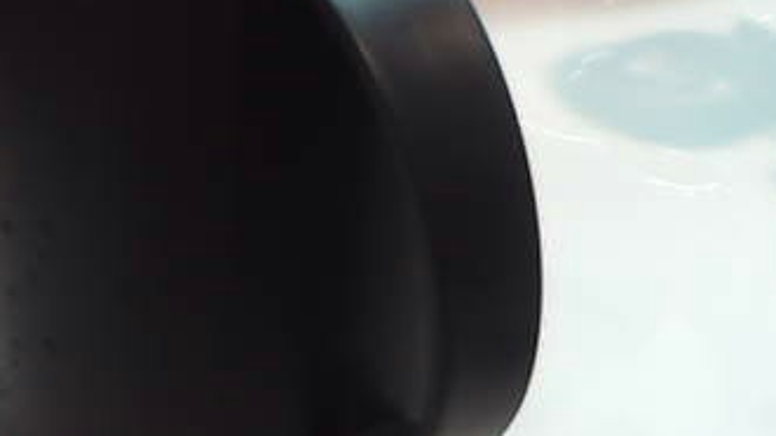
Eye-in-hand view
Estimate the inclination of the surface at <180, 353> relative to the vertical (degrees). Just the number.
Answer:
7
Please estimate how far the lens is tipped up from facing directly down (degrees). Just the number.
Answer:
56
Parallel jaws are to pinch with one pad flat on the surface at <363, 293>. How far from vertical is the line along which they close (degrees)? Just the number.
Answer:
84
